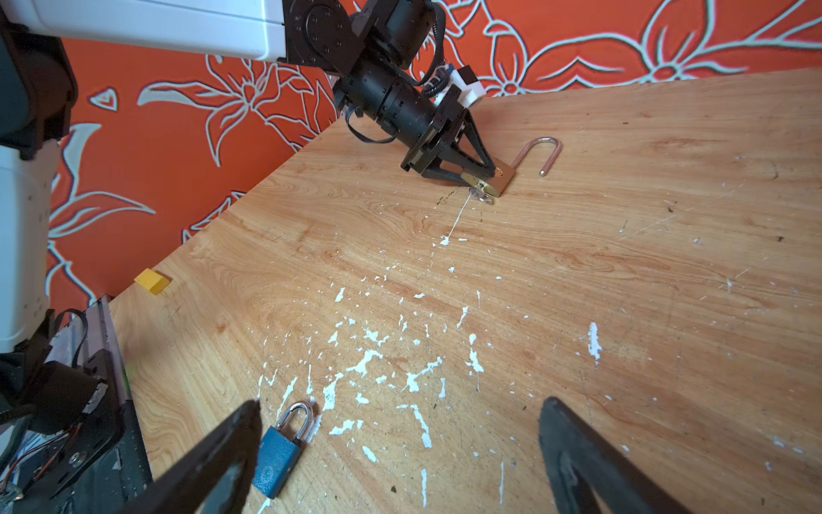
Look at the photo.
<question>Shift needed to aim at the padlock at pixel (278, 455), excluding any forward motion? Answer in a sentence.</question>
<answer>Centering the claw on the padlock at pixel (278, 455) means moving it 9.5 cm left and 15.3 cm down.</answer>
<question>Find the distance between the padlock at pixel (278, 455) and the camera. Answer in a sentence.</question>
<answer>From the lens, the padlock at pixel (278, 455) is about 22.8 cm away.</answer>
